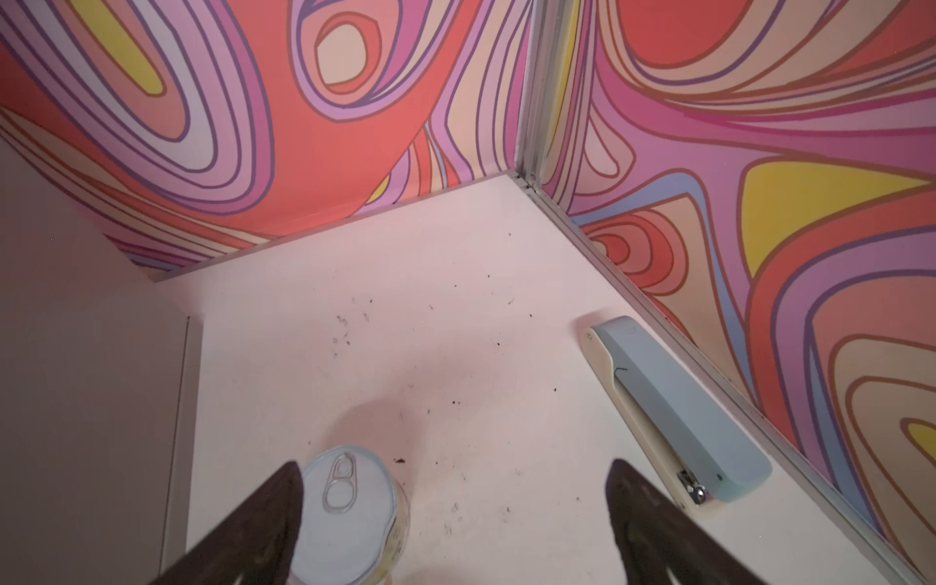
Prompt: Vertical misalignment, gripper frame, to the can: how much and which way? Measure in inches. Roughly is fine. Just the number. Count down as positive.
Response: +5

Prompt: gap between jaw tips and the stapler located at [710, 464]? Measure in inches. Roughly is fine. Just the number.
Response: 9

Prompt: can u tell if the can is left or right of gripper
Response: left

Prompt: What's the approach distance from the fingertips to the can? Measure in inches. Roughly is fine. Just the number.
Response: 3

